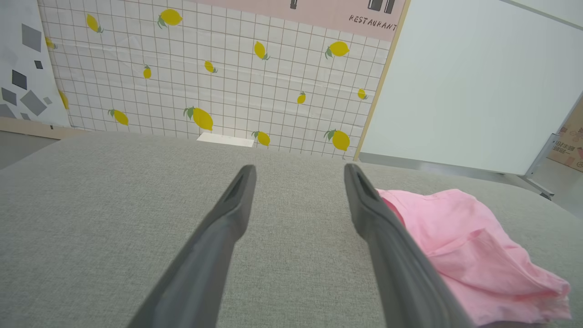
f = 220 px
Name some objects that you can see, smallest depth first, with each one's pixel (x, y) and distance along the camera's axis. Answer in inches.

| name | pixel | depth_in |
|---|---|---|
| pink cloth | [493, 277] | 7.4 |
| whiteboard | [484, 84] | 39.0 |

